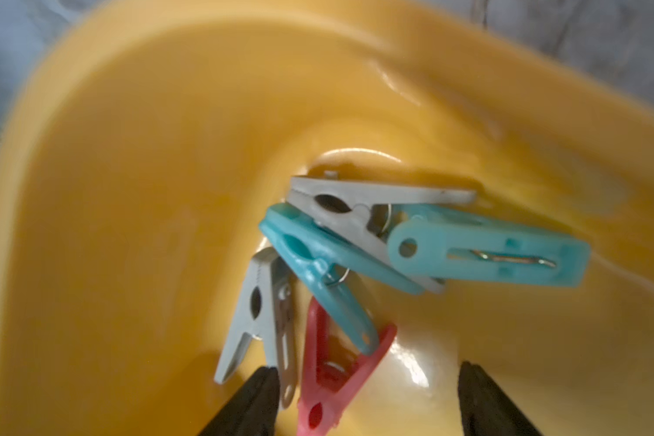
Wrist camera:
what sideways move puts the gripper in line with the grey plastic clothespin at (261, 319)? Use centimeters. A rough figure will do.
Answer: 4 centimetres left.
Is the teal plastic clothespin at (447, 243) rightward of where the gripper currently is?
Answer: Yes.
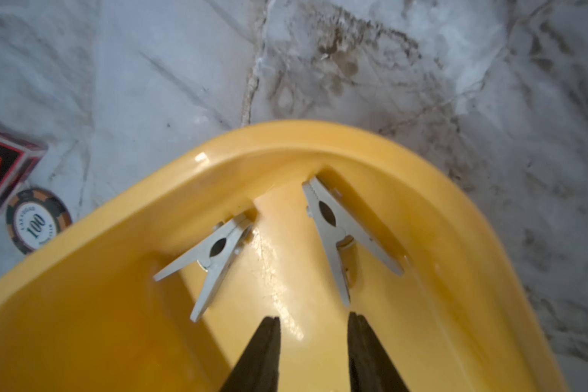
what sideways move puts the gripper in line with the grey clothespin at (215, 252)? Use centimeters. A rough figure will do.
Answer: 5 centimetres left.
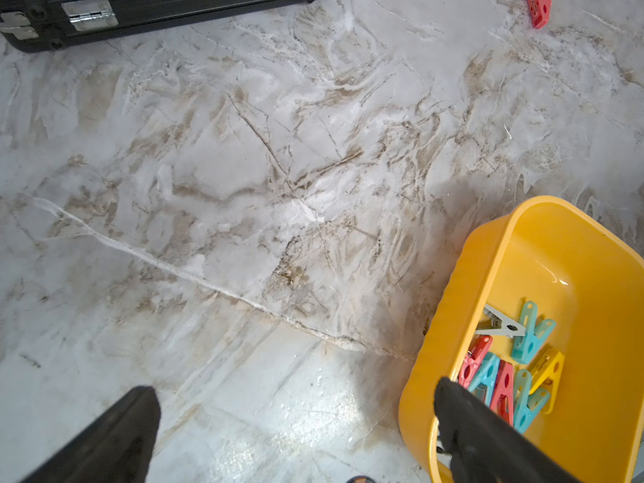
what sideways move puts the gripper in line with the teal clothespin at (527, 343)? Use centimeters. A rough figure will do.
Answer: 22 centimetres right.
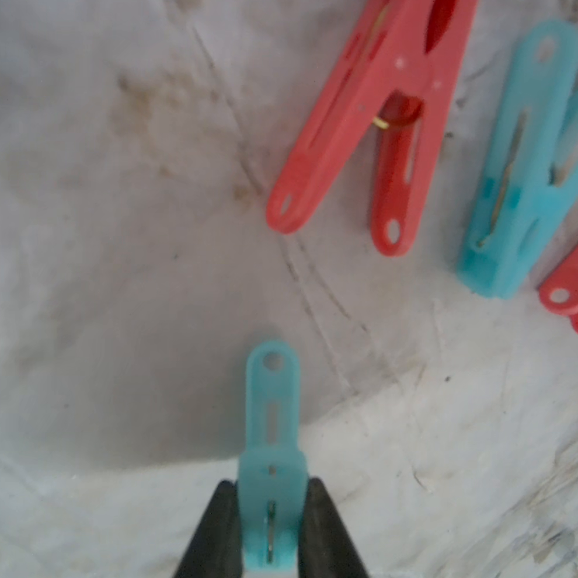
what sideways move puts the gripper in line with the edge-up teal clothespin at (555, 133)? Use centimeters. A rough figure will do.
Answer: 6 centimetres right.
